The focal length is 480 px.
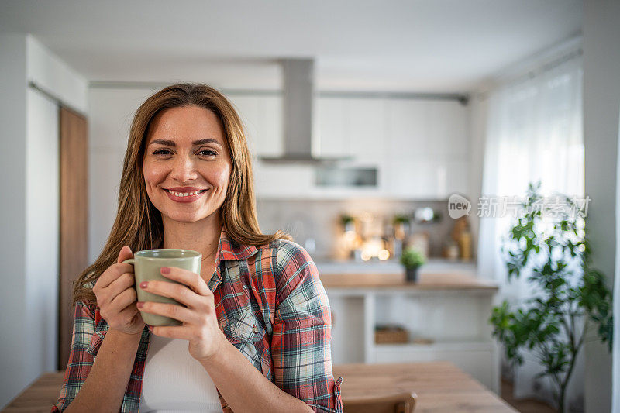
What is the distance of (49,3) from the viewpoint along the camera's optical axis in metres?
2.78

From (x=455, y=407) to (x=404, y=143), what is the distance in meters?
3.83

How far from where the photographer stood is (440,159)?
5133mm

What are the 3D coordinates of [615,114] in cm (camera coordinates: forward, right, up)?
(229, 147, 44)

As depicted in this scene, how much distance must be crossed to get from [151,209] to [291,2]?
6.91 ft

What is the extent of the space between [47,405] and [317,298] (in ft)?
3.74

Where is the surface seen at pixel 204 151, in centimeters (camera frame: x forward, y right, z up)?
(90, -20, 10)

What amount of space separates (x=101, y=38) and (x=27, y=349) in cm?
226

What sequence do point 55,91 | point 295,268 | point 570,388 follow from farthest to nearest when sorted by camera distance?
point 55,91
point 570,388
point 295,268

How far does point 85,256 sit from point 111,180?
79 cm

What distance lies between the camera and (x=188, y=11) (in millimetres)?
2885

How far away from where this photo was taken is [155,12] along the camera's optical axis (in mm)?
2910

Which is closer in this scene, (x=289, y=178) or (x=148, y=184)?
(x=148, y=184)

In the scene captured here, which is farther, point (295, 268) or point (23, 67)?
point (23, 67)

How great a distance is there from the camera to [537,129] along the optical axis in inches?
146

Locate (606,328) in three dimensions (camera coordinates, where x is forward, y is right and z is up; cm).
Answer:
(224, 139, -57)

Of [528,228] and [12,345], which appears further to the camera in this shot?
[12,345]

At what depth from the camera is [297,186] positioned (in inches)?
196

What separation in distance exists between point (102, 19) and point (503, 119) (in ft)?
11.0

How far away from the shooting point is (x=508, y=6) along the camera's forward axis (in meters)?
2.82

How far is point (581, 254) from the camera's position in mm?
2426

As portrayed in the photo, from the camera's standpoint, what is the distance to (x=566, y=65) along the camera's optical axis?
11.2 ft

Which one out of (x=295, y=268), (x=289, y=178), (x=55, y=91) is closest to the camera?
(x=295, y=268)
